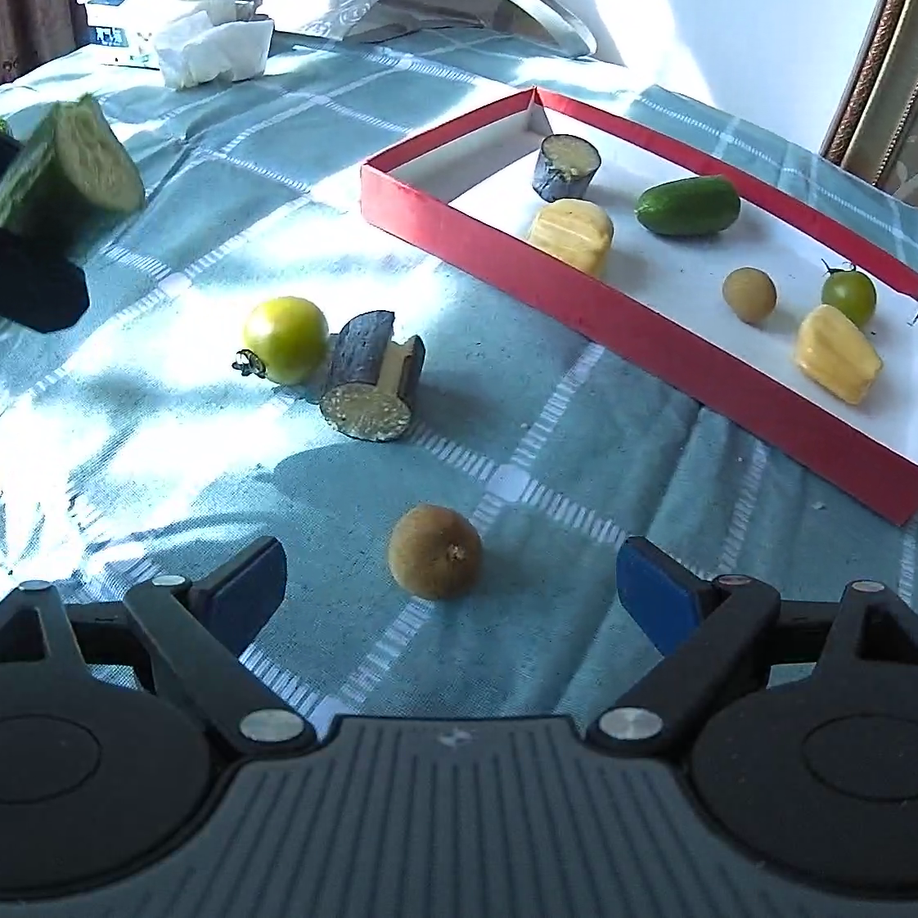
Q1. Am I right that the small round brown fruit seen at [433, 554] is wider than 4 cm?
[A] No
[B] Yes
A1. A

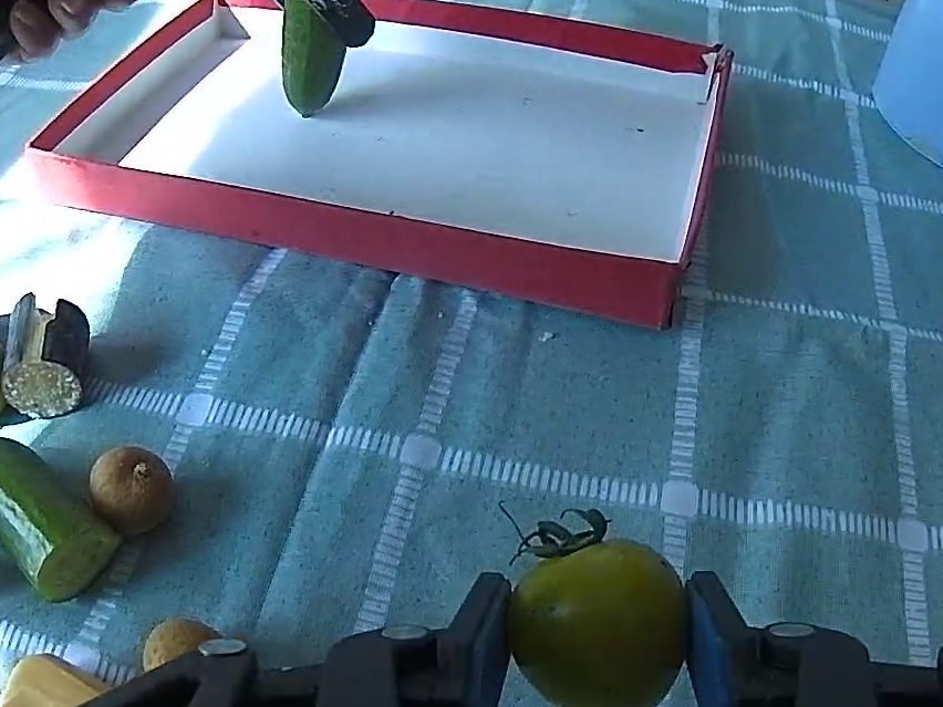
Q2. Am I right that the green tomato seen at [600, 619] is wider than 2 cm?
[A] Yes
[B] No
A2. A

